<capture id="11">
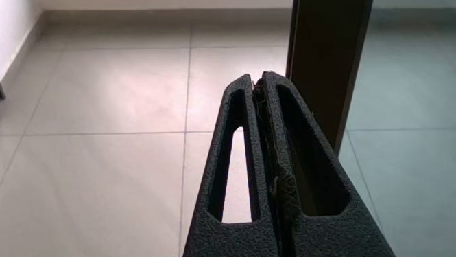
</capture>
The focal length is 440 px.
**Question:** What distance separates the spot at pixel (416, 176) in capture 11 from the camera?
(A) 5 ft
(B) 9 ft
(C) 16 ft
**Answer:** (A) 5 ft

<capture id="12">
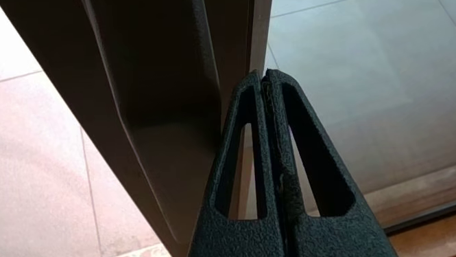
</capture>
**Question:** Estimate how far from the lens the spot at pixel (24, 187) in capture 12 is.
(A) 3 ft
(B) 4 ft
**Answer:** (B) 4 ft

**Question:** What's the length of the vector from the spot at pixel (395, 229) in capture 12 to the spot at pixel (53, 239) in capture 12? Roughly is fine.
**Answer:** 3 ft

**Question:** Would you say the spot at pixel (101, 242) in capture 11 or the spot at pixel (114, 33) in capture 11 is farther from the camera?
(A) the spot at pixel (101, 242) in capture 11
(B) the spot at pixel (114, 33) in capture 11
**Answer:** (B) the spot at pixel (114, 33) in capture 11

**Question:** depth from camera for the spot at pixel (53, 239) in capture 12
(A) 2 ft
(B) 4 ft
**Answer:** (B) 4 ft

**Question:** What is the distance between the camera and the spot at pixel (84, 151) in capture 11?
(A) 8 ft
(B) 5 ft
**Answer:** (B) 5 ft

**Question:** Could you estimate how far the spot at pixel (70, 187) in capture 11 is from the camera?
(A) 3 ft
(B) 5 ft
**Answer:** (B) 5 ft

